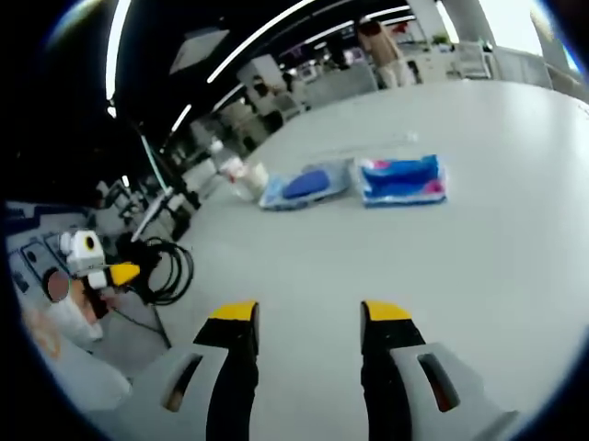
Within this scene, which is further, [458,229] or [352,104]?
[352,104]

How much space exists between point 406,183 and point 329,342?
23.8 centimetres

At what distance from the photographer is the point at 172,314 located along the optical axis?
0.316 metres

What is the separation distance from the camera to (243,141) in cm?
454.1

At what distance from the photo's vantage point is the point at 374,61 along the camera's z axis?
183.3 centimetres

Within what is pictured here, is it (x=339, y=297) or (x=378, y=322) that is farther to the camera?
(x=339, y=297)

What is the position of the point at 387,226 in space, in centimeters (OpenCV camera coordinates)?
(10.8, 1.6, 24.1)

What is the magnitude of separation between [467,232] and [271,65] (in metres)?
4.625

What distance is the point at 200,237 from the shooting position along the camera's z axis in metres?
0.510

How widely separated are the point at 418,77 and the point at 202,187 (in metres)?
3.228

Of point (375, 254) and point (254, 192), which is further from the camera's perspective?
point (254, 192)

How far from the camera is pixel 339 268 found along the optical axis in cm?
23.3

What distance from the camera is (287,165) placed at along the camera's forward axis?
55.9 cm

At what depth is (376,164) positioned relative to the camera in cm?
30.7

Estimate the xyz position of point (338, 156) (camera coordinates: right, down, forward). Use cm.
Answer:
(7.8, -13.9, 44.8)

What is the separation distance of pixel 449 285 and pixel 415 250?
0.199 feet

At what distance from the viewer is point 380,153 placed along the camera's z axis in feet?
1.217

